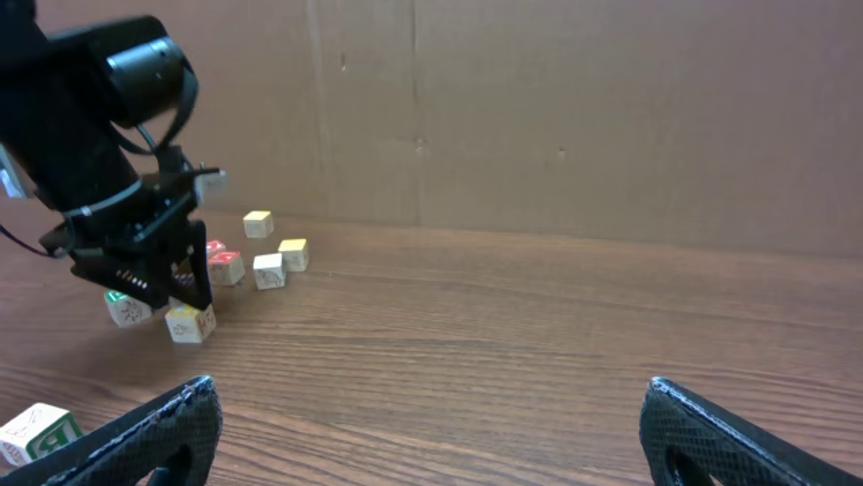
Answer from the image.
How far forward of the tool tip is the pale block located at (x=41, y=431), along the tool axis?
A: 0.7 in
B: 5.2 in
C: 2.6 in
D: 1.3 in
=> B
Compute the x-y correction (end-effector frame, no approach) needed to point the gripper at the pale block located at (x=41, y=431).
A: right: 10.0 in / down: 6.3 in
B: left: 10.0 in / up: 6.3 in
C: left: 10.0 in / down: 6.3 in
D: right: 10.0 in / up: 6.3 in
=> C
